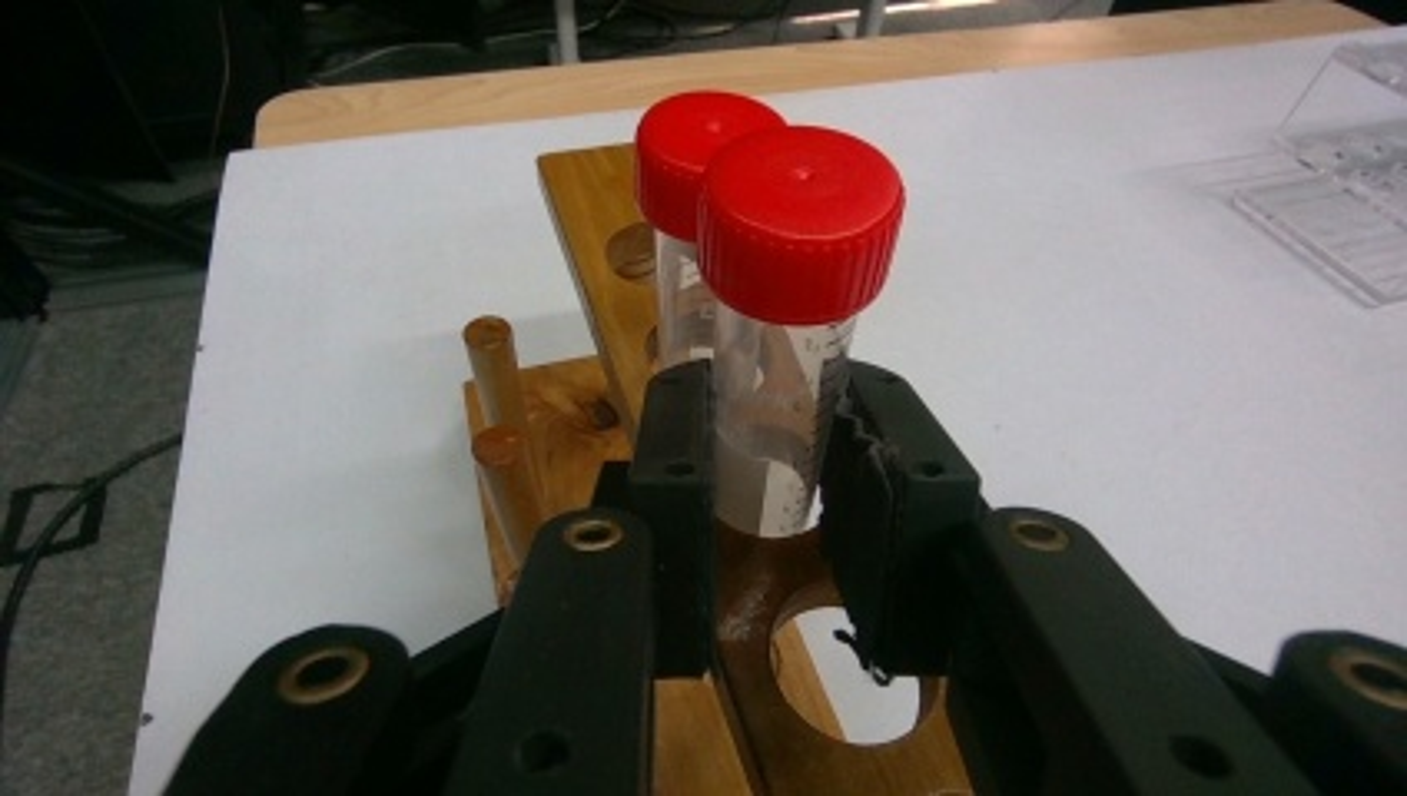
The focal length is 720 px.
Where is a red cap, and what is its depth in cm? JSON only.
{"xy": [804, 187], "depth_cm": 6.7}
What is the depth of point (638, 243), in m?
0.154
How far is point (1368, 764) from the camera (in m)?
0.051
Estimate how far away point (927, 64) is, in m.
0.461
